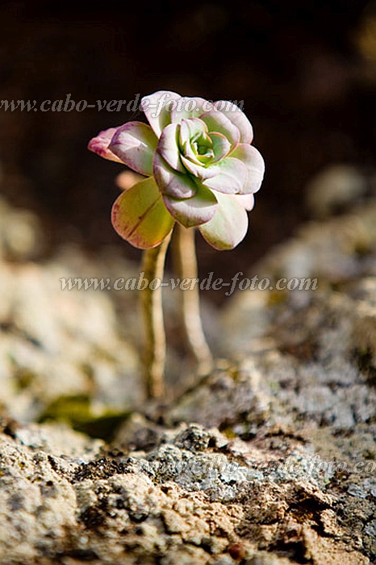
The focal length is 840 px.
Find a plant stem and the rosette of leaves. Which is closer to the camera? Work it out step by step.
Plant stem: at (153, 321), depth ≈ 36.3 cm
Rosette of leaves: at (184, 169), depth ≈ 28.4 cm
Comparison: 28.4 < 36.3
Closer: rosette of leaves
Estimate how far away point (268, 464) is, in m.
0.306
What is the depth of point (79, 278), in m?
0.492
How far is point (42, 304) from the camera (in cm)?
44.1
